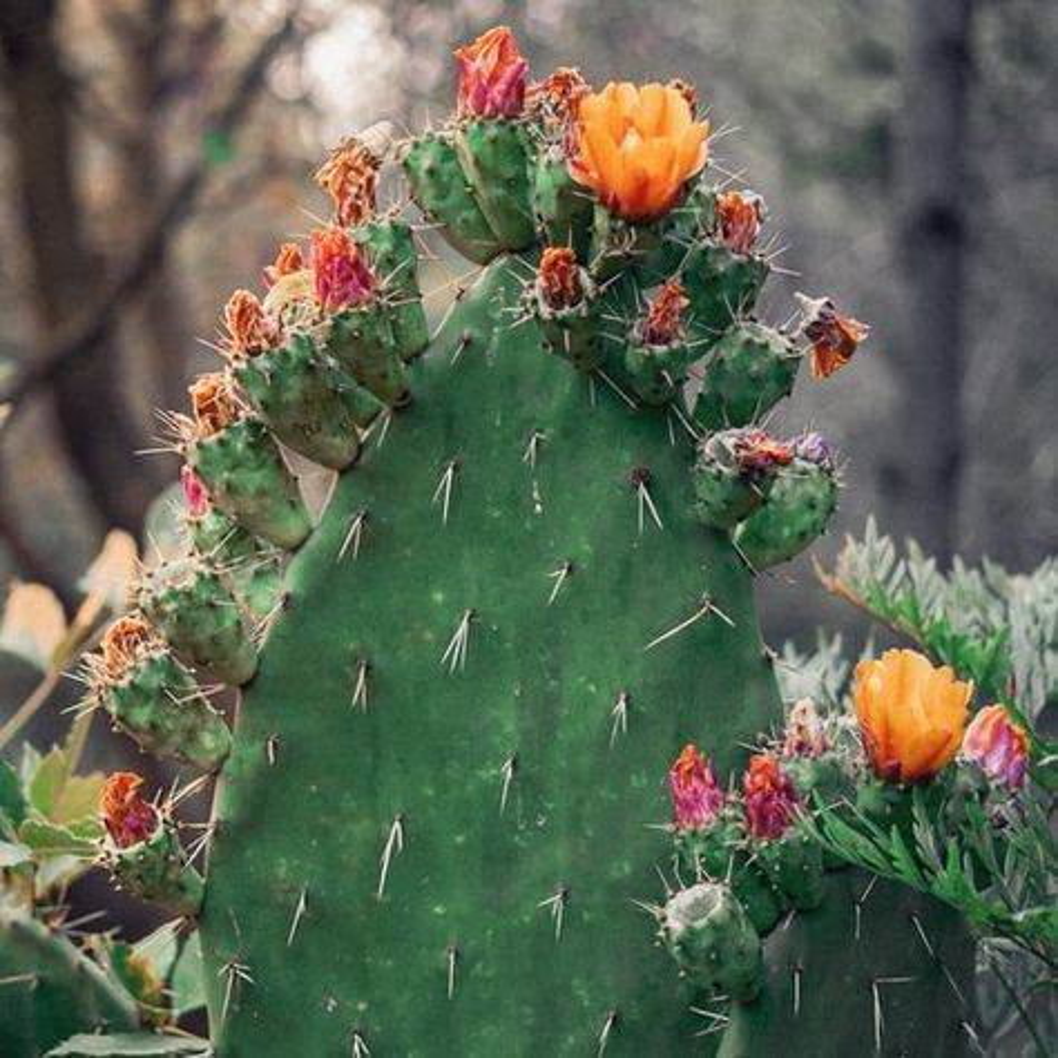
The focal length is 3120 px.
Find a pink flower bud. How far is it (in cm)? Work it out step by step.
Pixel: (492, 77)
Edge pixels: (492, 117), (494, 27)
Size in the image = sqrt((494 - 492)^2 + (117 - 27)^2) = 90 px
Real size: about 3.8 cm
Depth = focal length * real size / size in the image = 3120 * 3.8 / 90 = 131.7 cm
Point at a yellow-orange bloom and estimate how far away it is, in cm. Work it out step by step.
Pixel: (909, 715)
Edge pixels: (898, 650), (920, 777)
Size in the image = sqrt((920 - 898)^2 + (777 - 650)^2) = 129 px
Real size: about 5.1 cm
Depth = focal length * real size / size in the image = 3120 * 5.1 / 129 = 123.3 cm
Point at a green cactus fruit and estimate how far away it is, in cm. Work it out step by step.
Pixel: (306, 400)
Edge pixels: (255, 356), (358, 445)
Size in the image = sqrt((358 - 255)^2 + (445 - 356)^2) = 136 px
Real size: about 5.7 cm
Depth = focal length * real size / size in the image = 3120 * 5.7 / 136 = 130.8 cm
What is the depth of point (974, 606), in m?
1.672
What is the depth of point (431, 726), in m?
1.313
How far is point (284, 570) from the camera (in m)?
1.365
